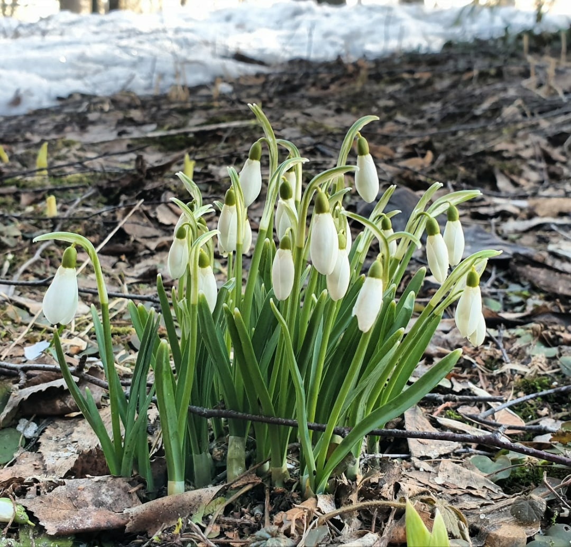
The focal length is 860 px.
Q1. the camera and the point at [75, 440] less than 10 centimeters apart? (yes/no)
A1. No

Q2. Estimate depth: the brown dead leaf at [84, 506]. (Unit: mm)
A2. 276 millimeters

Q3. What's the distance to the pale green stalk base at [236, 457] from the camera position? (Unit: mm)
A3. 289 millimeters

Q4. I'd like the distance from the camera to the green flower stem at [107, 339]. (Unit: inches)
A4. 10.5 inches

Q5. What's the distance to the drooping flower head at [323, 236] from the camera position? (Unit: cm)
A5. 24.3 centimeters

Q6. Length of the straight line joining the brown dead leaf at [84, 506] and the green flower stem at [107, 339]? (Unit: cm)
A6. 5.5 centimeters

